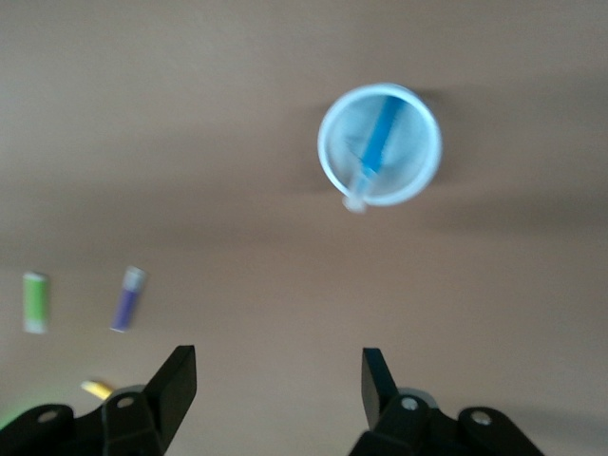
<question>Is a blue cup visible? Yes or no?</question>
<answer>yes</answer>
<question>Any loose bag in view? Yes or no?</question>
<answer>no</answer>
